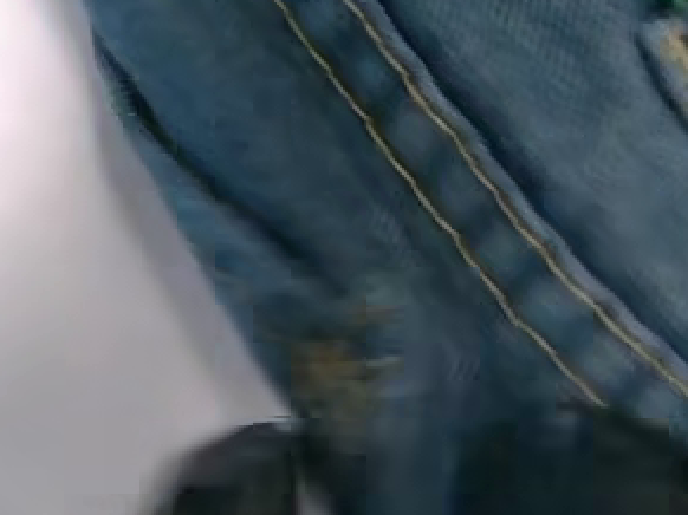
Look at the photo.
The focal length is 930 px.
Find the real distance, not the image one, between point column 72, row 416 and point column 684, row 393. (Unit: cm) Just the number. -> 6
Tell me the distance from the viewpoint to point column 542, row 232. (Unit: cm) Just the number. -> 10
How far back from the lens is point column 72, row 416, in cm? Just the number. -> 10
